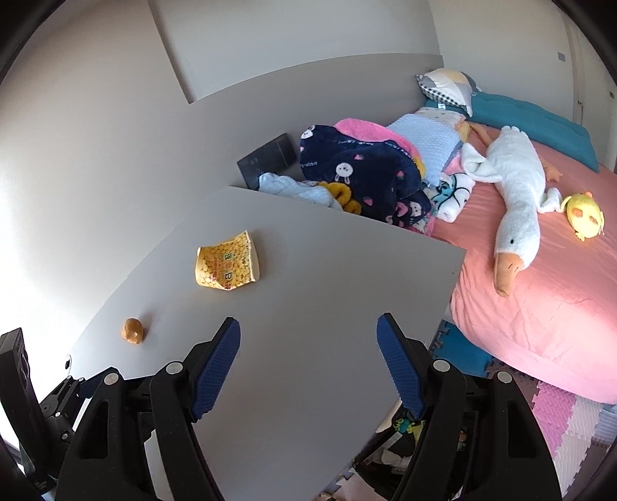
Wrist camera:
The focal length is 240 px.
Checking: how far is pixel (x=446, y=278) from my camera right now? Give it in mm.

214mm

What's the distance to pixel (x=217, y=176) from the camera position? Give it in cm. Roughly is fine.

48cm

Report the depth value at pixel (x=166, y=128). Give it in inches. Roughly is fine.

14in

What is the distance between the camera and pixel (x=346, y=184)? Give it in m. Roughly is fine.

0.48m

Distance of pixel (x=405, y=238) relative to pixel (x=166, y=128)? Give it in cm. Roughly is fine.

46cm

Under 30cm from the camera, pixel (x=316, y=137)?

No

